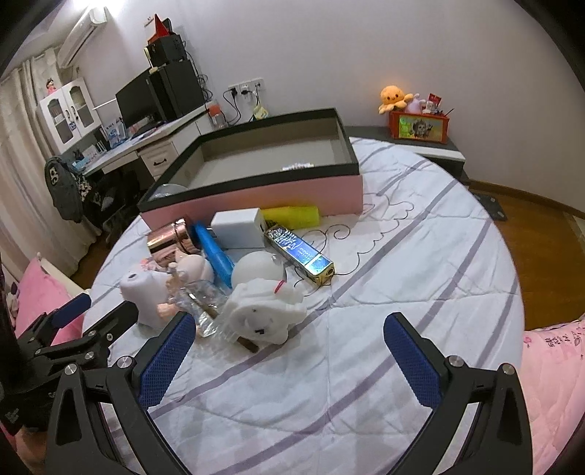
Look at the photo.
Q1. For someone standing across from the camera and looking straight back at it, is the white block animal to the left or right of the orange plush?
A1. Right.

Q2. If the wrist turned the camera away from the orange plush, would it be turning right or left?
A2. Left.

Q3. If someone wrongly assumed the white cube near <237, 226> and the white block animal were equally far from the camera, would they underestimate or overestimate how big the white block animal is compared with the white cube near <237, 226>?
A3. Overestimate.

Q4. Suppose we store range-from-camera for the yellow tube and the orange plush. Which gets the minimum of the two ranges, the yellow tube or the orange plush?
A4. The yellow tube.

